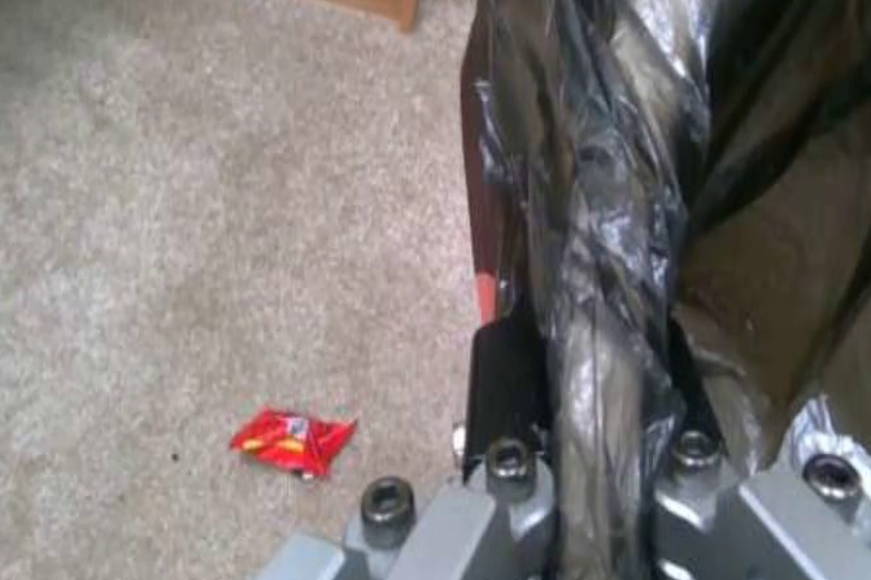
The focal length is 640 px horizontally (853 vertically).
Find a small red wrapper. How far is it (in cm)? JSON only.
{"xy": [294, 439], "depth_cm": 43.6}
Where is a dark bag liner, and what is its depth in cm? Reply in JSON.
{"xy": [599, 328], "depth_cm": 11.0}
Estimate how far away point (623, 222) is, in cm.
11.4
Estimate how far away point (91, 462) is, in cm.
41.1
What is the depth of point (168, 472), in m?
0.420
